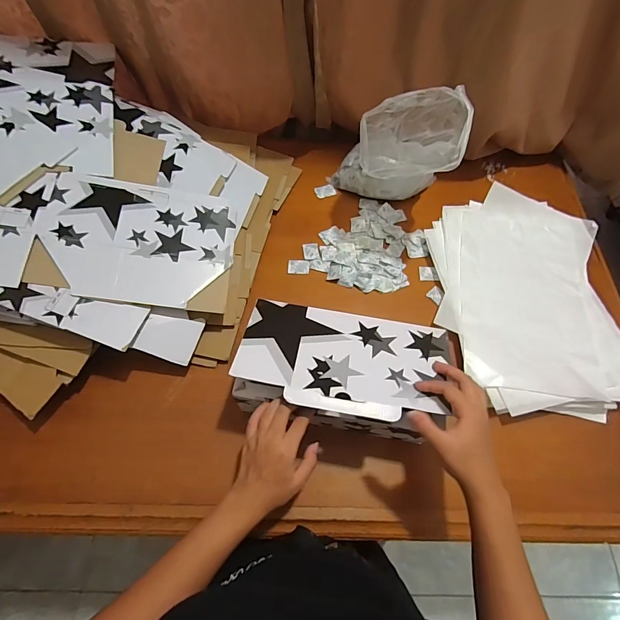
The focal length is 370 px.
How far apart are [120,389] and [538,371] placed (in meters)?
0.665

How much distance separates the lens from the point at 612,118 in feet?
2.338

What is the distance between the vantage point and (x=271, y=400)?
0.470 meters

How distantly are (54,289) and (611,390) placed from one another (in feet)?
2.757

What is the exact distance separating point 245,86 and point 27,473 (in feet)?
2.489

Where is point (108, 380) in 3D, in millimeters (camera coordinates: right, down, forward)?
(-323, 113, 591)

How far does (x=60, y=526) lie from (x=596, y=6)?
1116 millimetres

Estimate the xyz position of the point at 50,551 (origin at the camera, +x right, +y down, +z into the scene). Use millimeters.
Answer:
(-820, 761, 1162)

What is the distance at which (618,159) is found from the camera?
0.802m

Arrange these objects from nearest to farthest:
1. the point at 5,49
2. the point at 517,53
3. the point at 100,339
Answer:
1. the point at 100,339
2. the point at 517,53
3. the point at 5,49

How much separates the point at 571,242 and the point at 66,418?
926 mm

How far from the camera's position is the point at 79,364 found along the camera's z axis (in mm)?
545

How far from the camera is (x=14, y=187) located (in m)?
0.549

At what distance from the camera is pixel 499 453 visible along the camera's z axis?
56.6 cm

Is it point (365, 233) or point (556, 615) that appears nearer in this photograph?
point (365, 233)

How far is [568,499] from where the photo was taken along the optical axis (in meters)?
0.551

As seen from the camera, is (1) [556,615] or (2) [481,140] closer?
(2) [481,140]

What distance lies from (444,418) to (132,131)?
695 millimetres

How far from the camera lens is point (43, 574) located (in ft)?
3.751

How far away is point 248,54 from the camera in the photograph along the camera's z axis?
675 millimetres

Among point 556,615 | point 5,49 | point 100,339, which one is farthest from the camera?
point 556,615

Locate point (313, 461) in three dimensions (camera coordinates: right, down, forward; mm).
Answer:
(4, 188, 458)
